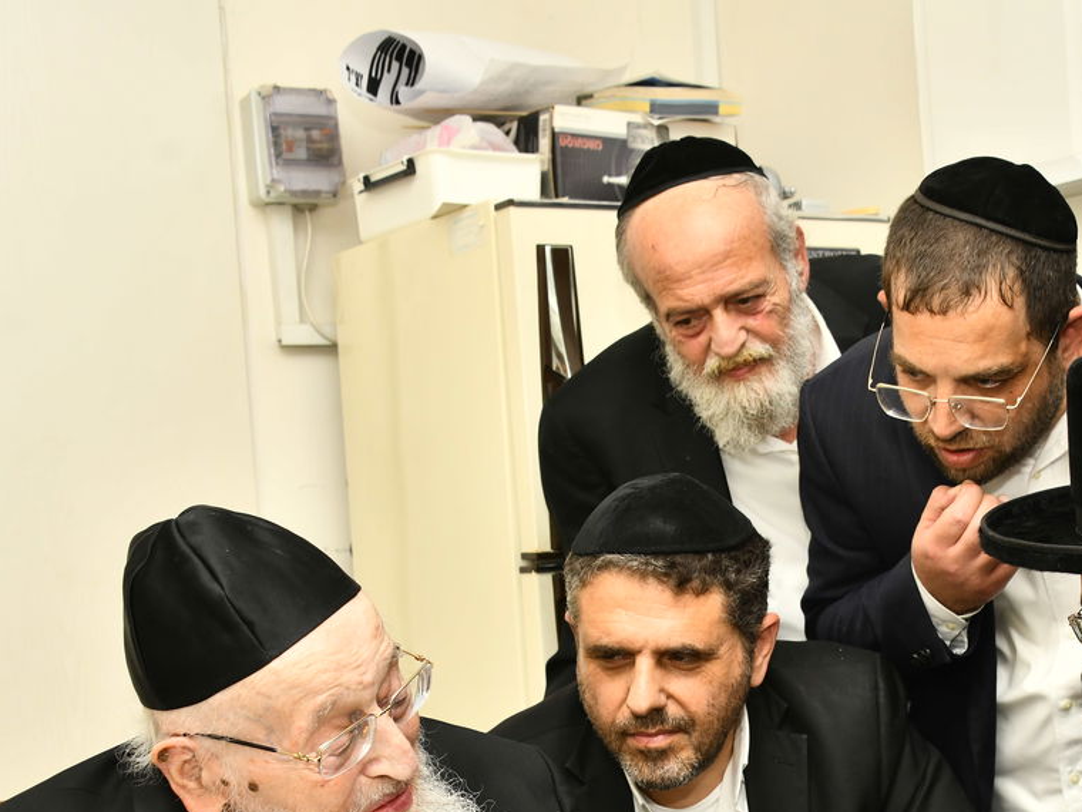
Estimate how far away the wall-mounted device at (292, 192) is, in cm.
294.1
